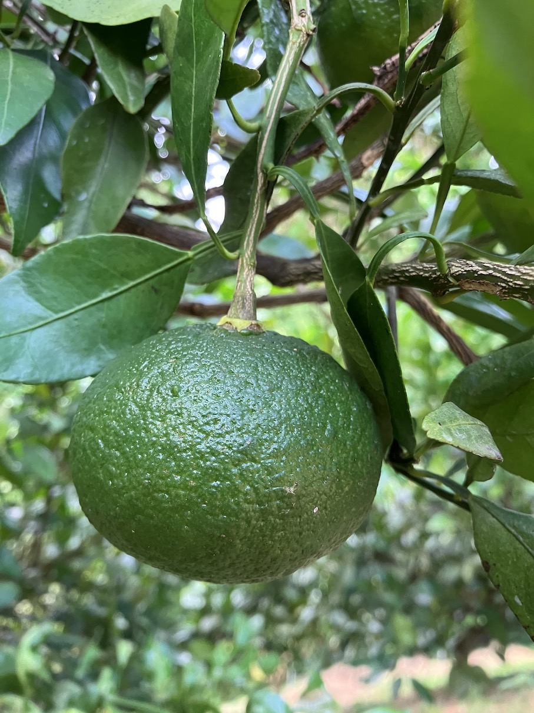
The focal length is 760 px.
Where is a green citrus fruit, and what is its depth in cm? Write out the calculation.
Position in the image: (224, 454)
Endpoints: (70, 445), (380, 460)
Size in pixels = √((380 − 70)² + (460 − 445)²) = 310 px
True size ≈ 7.0 cm
Depth = focal length × true size ÷ size in pixels = 760 × 7.0 ÷ 310 = 17.2 cm
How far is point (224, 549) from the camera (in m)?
0.166
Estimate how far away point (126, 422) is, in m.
0.173
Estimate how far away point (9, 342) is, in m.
0.190
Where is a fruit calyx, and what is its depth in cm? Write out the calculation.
Position in the image: (241, 325)
Endpoints: (218, 322), (264, 329)
Size in pixels = √((264 − 218)² + (329 − 322)²) = 47 px
True size ≈ 1.2 cm
Depth = focal length × true size ÷ size in pixels = 760 × 1.2 ÷ 47 = 19.4 cm
